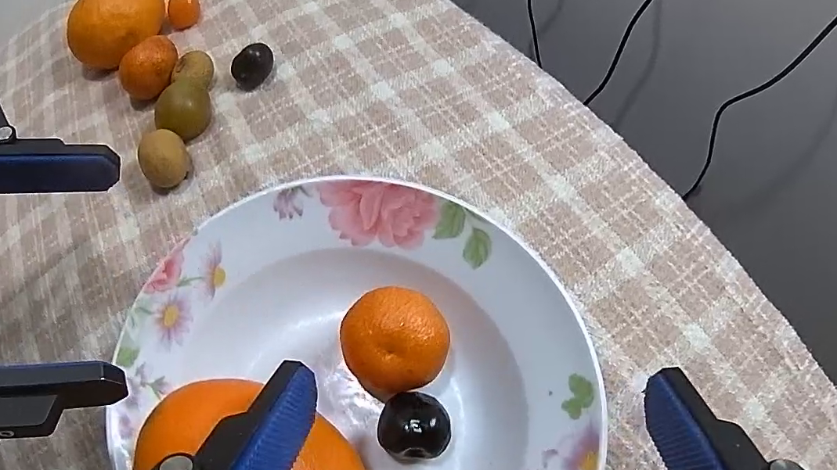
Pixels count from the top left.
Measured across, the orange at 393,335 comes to 37 mm.
